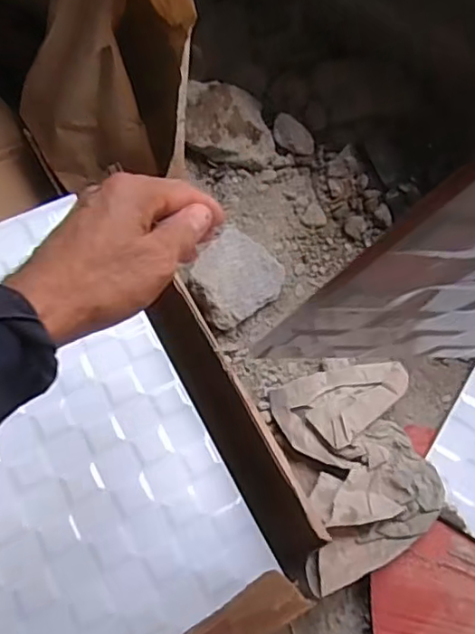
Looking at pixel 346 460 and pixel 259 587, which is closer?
pixel 259 587

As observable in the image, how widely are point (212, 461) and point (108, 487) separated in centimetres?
8.7

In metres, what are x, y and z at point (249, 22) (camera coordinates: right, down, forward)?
(0.015, -0.361, 0.732)

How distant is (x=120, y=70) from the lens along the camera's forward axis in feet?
1.780

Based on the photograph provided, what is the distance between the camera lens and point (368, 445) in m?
0.566

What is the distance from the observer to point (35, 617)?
0.456m

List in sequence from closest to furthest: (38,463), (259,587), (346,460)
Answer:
(259,587)
(38,463)
(346,460)

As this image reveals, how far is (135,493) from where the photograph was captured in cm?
49.2

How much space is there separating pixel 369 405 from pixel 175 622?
10.07 inches

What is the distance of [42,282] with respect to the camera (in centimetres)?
29.3

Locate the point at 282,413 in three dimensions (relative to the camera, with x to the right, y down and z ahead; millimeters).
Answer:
(45, 95, 595)

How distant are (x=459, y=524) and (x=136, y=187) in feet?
1.423

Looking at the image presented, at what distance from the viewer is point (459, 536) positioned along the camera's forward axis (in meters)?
0.555

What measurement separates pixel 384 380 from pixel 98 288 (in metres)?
0.367

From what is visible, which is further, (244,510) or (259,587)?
(244,510)

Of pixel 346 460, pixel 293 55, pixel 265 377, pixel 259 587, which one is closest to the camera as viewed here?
pixel 259 587

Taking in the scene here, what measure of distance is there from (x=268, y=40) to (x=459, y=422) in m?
0.500

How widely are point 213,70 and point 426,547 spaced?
1.885 feet

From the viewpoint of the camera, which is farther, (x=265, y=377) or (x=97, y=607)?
(x=265, y=377)

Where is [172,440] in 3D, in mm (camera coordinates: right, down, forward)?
(-55, 104, 511)

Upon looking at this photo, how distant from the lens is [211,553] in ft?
1.586

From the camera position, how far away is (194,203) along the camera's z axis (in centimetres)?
36.7

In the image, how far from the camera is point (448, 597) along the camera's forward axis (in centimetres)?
54.0
